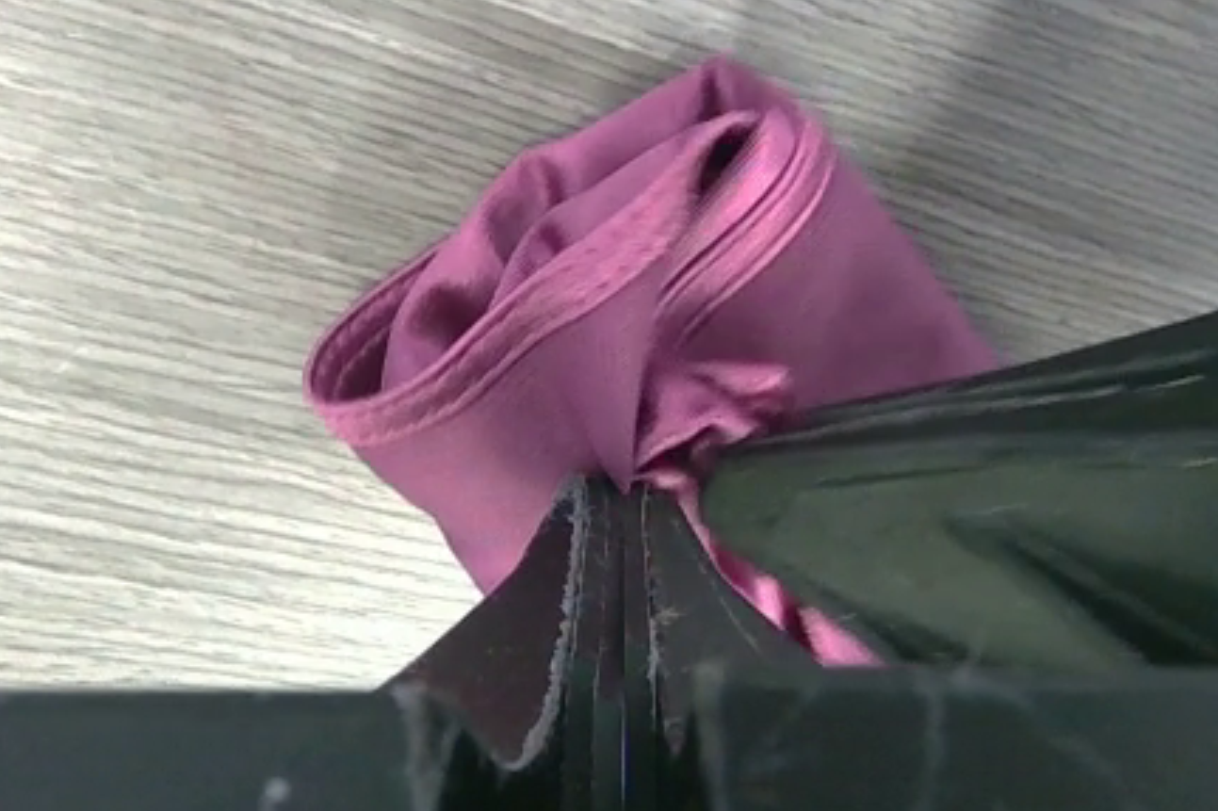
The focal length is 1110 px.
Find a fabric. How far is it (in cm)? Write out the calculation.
Pixel: (682, 272)
Edge pixels: (370, 465), (875, 198)
Size in pixels = √((875 - 370)² + (465 - 198)²) = 571 px
Real size ≈ 8.0 cm
Depth = focal length × real size / size in pixels = 1110 × 8.0 / 571 = 15.6 cm
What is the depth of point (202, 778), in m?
0.032
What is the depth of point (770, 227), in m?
0.148
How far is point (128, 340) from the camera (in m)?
0.162
